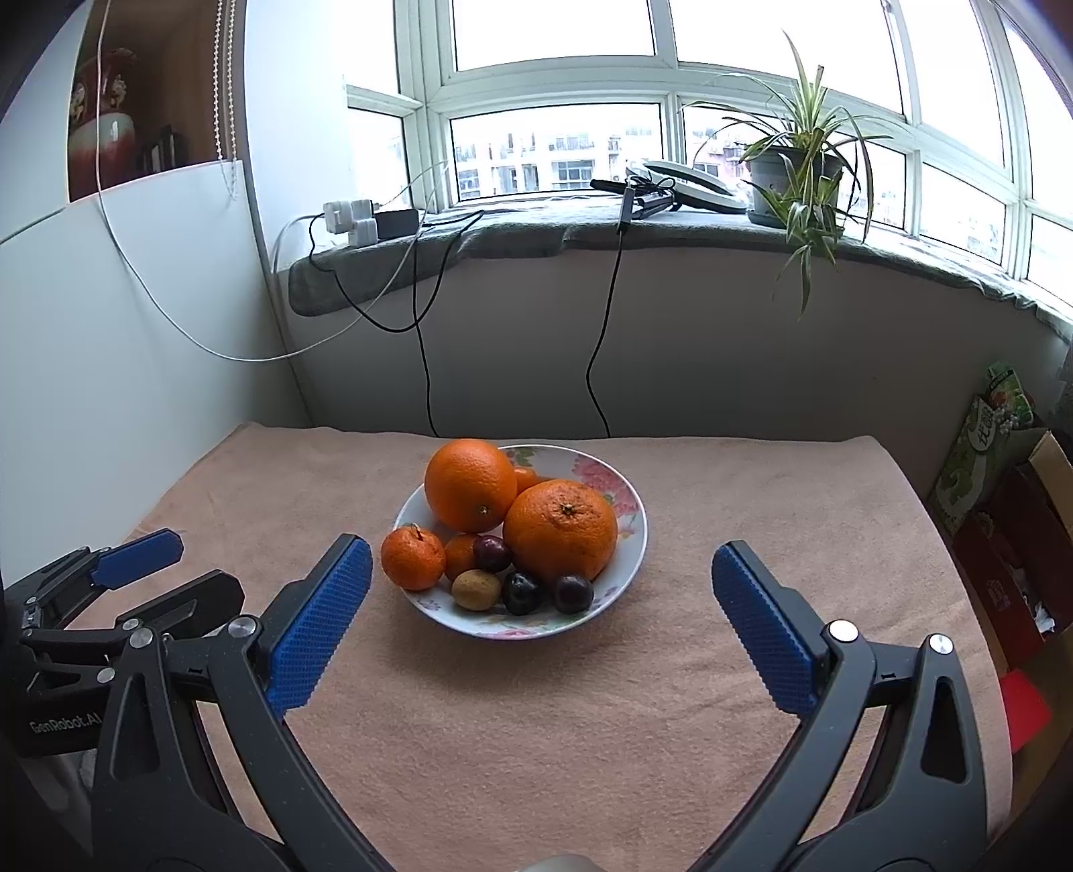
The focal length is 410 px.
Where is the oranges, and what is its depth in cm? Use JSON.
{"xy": [471, 485], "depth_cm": 25.9}
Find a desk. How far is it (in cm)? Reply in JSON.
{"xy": [738, 510], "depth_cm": 30.5}
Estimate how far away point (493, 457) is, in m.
0.276
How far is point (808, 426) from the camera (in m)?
0.503
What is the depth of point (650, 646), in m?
0.220
